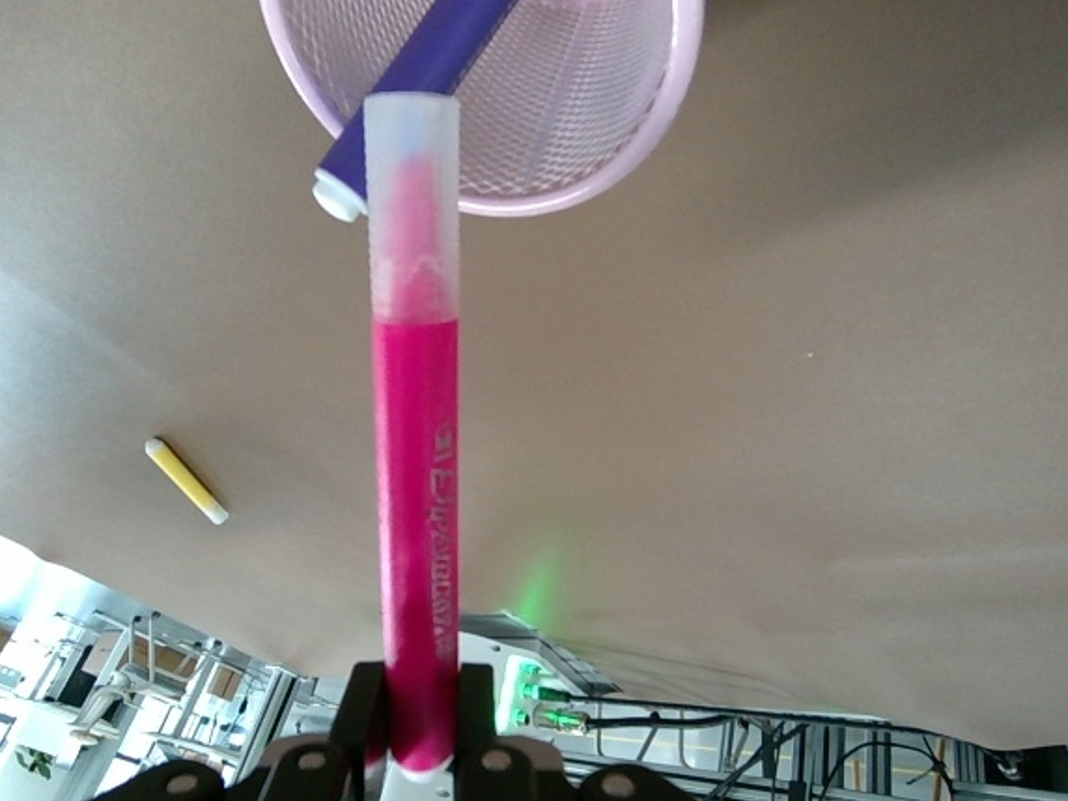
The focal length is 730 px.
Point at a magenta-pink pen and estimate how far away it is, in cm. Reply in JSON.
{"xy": [409, 126], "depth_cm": 11.2}
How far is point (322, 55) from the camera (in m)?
0.164
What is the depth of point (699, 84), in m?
0.234
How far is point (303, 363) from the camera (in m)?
0.442
